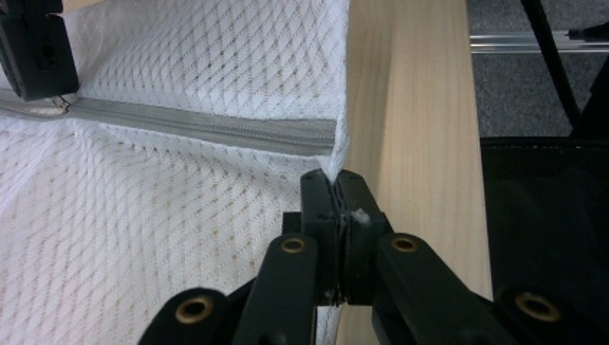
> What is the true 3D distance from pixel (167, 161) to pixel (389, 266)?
The distance is about 12.1 cm.
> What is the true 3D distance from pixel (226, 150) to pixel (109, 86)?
The distance is about 9.7 cm.
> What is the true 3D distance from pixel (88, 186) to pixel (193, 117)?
The distance is about 5.9 cm.
